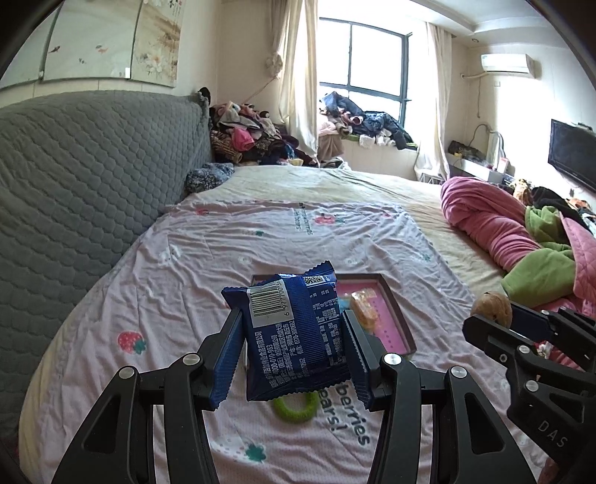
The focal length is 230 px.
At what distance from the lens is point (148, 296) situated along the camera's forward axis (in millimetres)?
457

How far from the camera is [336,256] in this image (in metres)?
0.621

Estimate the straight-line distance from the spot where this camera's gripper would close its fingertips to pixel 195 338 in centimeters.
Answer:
34.1

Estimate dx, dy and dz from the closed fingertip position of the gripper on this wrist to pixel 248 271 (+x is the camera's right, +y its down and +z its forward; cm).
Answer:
(-11.4, 0.5, 43.0)

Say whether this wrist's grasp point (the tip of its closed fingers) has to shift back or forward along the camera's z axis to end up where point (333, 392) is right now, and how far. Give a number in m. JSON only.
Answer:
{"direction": "forward", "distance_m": 0.193}

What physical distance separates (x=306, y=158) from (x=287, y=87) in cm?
89.9

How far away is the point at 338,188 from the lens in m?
1.213

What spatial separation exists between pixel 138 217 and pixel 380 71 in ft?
12.145

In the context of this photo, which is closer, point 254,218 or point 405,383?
point 405,383

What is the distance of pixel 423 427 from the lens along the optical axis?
0.238 metres

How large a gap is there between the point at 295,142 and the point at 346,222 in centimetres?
163.0

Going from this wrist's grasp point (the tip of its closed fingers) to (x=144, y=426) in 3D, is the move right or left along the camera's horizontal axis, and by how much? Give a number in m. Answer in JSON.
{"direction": "left", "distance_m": 0.051}

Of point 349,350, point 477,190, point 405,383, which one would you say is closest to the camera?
point 405,383

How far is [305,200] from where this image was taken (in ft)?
3.321

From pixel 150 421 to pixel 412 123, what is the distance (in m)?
3.780

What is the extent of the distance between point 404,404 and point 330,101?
3157 mm

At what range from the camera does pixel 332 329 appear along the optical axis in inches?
4.52

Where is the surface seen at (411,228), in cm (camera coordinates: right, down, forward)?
(44.8, -10.5, 80.1)

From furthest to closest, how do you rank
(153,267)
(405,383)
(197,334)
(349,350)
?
(153,267) > (197,334) > (349,350) > (405,383)

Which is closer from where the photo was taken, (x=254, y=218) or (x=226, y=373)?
(x=226, y=373)

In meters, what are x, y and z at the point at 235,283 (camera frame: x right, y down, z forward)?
(-0.138, 0.067, 0.525)

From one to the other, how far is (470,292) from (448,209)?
492 millimetres

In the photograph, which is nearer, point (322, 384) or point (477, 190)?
point (322, 384)

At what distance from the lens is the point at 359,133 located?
251.2 centimetres

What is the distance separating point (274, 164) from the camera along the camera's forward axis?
1.744 metres

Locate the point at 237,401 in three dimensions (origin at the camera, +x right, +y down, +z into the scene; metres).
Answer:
(-0.088, 0.226, 0.297)

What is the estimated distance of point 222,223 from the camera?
74.8 cm
